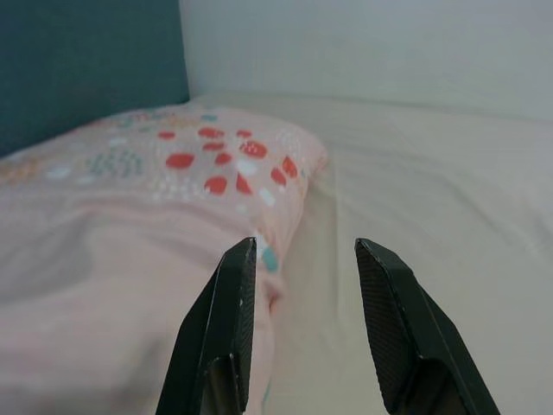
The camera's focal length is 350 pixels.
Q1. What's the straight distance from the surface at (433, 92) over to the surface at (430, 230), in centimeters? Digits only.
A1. 50.8

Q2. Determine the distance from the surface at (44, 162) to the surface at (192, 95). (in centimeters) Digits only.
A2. 60.8

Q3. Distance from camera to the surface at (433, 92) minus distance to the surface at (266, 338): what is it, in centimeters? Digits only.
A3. 55.7

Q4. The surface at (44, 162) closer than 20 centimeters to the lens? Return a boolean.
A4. false

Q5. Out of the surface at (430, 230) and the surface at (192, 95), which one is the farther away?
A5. surface at (192, 95)

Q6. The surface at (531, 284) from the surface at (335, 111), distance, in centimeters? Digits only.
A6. 53.2

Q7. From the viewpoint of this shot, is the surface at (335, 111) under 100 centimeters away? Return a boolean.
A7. true

